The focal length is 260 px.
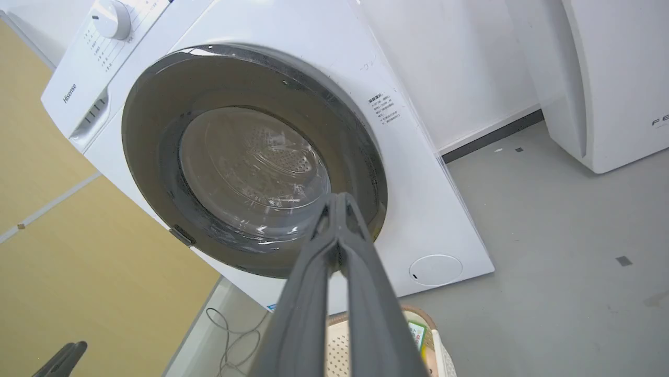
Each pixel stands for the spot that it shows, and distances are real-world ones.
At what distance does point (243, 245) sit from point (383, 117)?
415 mm

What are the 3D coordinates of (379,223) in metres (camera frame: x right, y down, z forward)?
(0.080, 0.067, 0.445)

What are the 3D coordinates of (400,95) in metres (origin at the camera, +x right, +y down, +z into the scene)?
(0.099, -0.131, 0.377)

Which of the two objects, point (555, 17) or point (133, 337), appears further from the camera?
point (133, 337)

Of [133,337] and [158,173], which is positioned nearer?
[158,173]

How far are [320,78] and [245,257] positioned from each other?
43.0 cm

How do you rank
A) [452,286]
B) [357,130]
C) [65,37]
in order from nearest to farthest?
[357,130] < [452,286] < [65,37]

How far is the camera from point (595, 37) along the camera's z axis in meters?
0.42

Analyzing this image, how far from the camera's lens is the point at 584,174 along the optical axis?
0.62 metres

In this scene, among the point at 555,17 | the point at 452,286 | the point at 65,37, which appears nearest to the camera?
the point at 555,17

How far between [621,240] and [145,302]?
56.45 inches

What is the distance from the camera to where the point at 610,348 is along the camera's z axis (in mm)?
380

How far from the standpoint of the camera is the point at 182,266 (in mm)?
1138

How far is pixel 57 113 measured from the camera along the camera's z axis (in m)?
0.56

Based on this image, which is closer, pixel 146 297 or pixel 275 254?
pixel 275 254

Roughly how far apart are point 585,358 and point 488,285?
0.20 m

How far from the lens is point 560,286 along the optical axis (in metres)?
0.49

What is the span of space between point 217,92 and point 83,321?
0.99m

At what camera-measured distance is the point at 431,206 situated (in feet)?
1.57

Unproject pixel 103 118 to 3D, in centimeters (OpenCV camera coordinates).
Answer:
(-46.1, -13.2, 50.4)

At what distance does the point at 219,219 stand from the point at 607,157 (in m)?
0.89

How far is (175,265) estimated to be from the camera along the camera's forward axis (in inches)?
43.99

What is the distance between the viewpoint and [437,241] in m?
0.53
